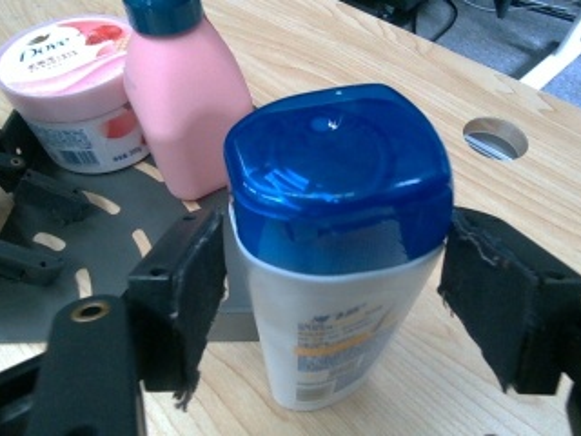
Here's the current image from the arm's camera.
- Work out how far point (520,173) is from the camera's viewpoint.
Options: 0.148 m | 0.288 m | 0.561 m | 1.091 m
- 0.288 m
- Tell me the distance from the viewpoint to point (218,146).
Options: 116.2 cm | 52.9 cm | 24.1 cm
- 24.1 cm
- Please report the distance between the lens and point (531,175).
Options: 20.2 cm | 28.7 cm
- 28.7 cm
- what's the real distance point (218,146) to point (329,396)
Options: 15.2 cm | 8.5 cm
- 15.2 cm
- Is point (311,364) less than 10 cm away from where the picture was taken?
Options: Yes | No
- No
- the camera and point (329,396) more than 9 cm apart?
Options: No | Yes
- Yes
